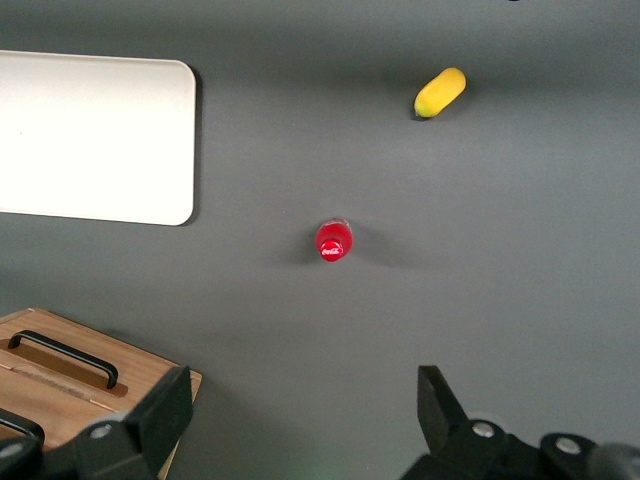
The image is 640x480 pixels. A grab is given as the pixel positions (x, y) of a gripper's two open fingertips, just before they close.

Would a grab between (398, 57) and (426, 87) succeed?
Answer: No

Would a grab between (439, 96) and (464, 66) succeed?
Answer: No

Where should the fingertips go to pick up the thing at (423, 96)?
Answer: [[425, 79], [451, 110]]

